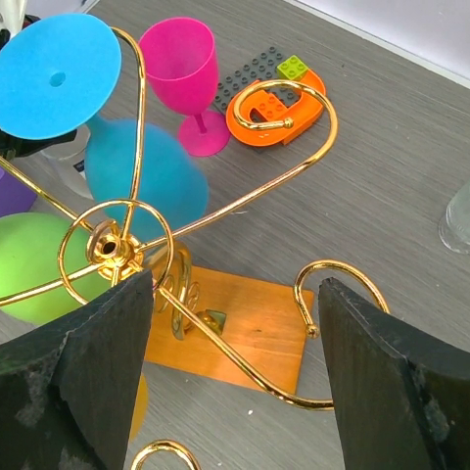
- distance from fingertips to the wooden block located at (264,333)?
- 13.6 inches from the fingertips.
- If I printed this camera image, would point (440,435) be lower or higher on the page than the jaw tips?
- Point (440,435) is lower in the camera image.
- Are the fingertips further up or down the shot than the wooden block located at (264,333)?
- In the shot, the fingertips appear further up.
